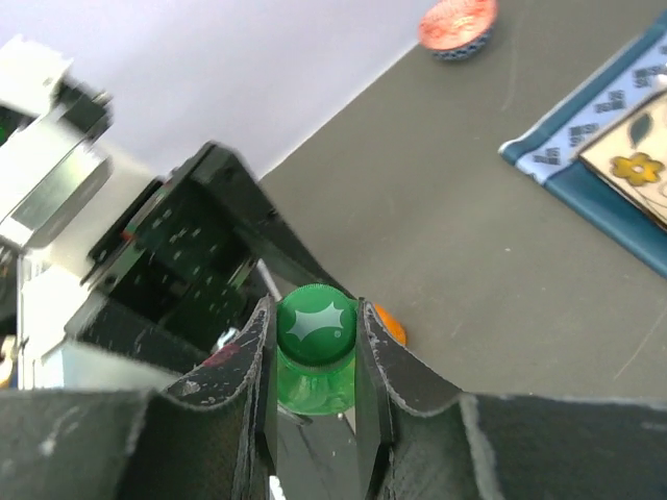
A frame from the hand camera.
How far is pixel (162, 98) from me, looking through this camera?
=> About 0.632 metres from the camera.
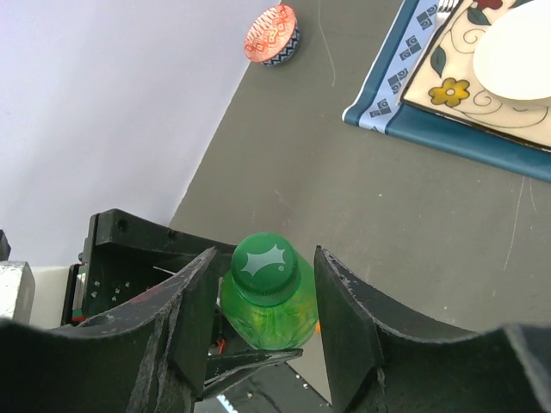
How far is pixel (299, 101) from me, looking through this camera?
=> About 0.615 metres from the camera.
